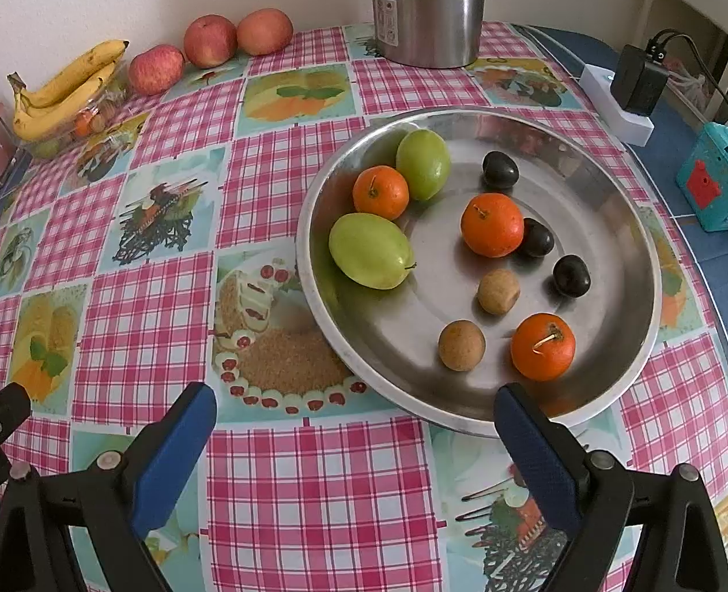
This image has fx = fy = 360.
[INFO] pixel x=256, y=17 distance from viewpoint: 12.8 inches
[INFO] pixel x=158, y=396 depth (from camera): 7.5 inches
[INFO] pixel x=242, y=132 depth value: 11.5 inches
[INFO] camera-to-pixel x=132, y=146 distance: 12.1 inches
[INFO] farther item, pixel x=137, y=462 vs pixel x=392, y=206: Pixel x=392, y=206
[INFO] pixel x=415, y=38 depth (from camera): 11.8 inches
